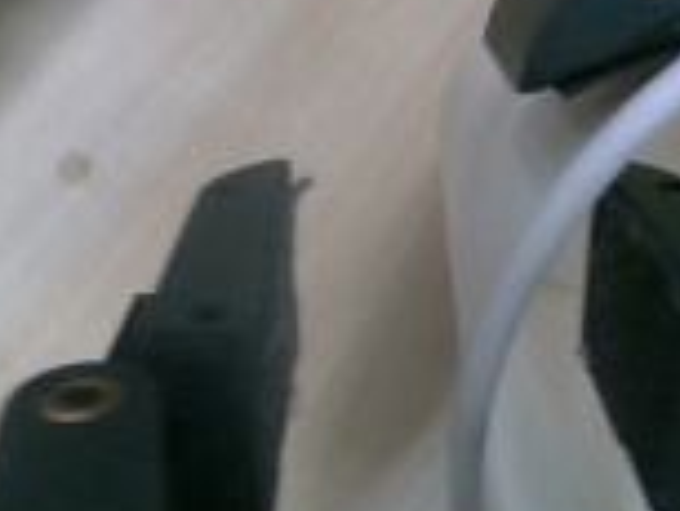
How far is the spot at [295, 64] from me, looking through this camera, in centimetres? Somewhere near 20.3 cm.
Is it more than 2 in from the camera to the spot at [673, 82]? yes
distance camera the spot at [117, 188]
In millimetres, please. Maybe 188 mm.
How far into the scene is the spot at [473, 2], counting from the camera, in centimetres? It's roughly 21.8 cm from the lens.
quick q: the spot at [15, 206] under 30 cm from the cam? yes
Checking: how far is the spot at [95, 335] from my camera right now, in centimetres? Depth: 18.4 cm.
